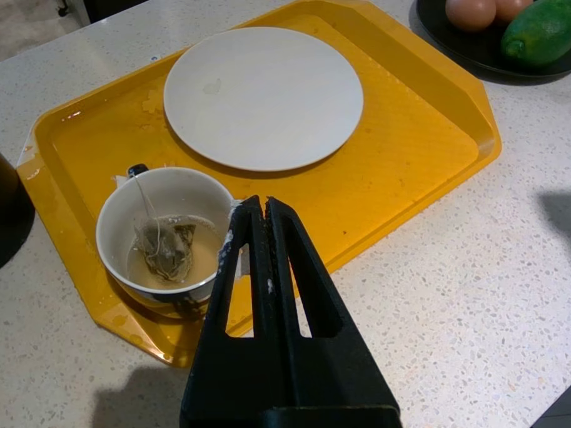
The physical width of the white plate seen at [265, 94] comes out to 200 mm.
From the lens, the mug seen at [184, 193] is about 284 mm away.
